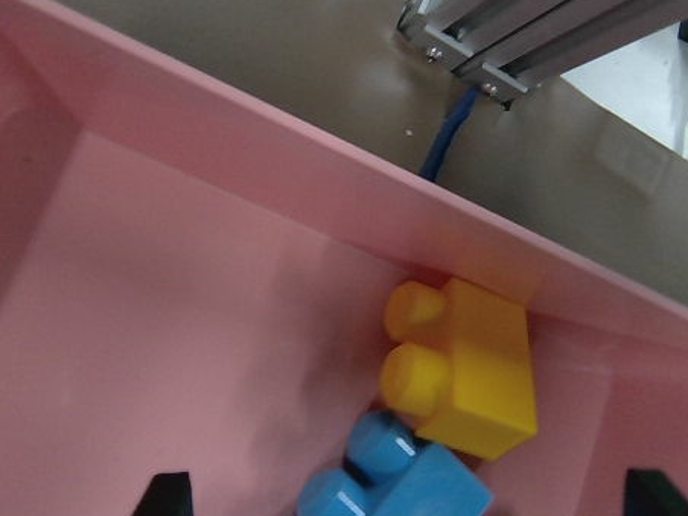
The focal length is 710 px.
viewer distance to the yellow brick at (468, 367) - 295 millimetres
nearer item, the surface at (277, 177) vs the surface at (506, 492) - the surface at (277, 177)
closer to viewer the surface at (232, 353) vs the surface at (592, 279) - the surface at (592, 279)
